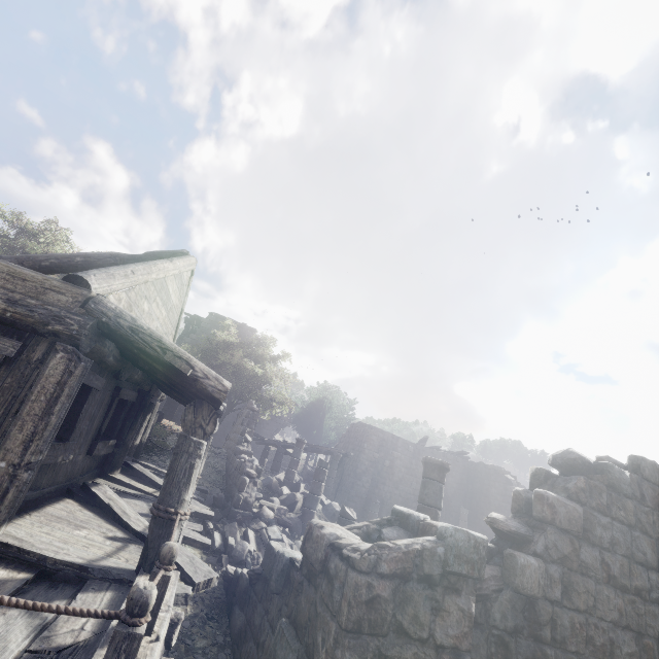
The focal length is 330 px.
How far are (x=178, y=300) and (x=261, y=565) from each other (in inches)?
291

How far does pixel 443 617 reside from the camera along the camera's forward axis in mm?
3092

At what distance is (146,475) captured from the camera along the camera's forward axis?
380 inches

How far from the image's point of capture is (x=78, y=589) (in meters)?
3.72

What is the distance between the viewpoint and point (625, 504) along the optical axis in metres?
4.90

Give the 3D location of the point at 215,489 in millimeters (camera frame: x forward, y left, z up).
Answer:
(12594, 4349, -6120)

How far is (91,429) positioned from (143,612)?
5.46 meters

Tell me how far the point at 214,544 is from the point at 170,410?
24.3 m

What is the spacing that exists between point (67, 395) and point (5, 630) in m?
2.44

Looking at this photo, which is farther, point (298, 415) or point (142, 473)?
point (298, 415)

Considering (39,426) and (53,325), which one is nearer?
(39,426)

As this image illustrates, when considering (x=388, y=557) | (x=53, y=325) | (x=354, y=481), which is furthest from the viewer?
(x=354, y=481)

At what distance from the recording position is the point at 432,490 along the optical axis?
7016 millimetres

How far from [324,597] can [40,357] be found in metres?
4.61

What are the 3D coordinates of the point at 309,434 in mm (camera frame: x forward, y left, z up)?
(38156, 2325, -12103)

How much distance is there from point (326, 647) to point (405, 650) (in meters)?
0.69

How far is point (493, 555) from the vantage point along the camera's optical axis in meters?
4.41

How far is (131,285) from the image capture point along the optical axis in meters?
6.20

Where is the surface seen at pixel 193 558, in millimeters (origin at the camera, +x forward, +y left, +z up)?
(5305, 2196, -3688)

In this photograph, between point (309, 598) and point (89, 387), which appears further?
point (89, 387)

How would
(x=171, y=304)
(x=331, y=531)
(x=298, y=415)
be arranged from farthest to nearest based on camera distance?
(x=298, y=415) > (x=171, y=304) > (x=331, y=531)

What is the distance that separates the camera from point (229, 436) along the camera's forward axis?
19141mm

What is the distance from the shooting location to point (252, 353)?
20.5 m
